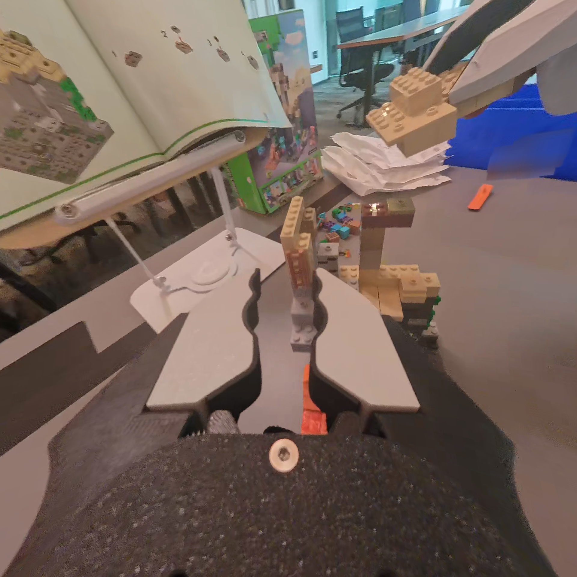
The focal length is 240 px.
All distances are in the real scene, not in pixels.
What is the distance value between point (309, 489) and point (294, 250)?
121 millimetres

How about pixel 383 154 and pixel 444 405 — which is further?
pixel 383 154

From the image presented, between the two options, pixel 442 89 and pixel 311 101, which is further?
pixel 311 101

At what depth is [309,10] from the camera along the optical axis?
4460mm

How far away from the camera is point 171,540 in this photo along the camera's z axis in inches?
1.52

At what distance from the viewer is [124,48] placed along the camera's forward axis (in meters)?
0.212

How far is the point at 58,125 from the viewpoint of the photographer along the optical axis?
0.202 meters

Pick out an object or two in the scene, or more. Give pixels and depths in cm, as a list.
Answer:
- carried assembly (412, 115): 12.8 cm

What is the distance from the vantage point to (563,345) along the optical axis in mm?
231

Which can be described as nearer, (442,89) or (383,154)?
(442,89)

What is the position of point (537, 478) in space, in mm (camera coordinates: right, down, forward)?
(179, 136, 174)

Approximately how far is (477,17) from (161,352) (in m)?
0.216

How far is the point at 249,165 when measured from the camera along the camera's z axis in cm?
42.2

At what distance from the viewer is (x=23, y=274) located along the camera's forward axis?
186.8cm

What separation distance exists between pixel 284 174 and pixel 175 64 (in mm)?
275

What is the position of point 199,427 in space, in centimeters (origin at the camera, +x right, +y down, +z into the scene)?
(-2.3, 3.7, 6.4)

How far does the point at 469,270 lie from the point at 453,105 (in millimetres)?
249

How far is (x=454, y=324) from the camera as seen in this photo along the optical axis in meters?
0.265
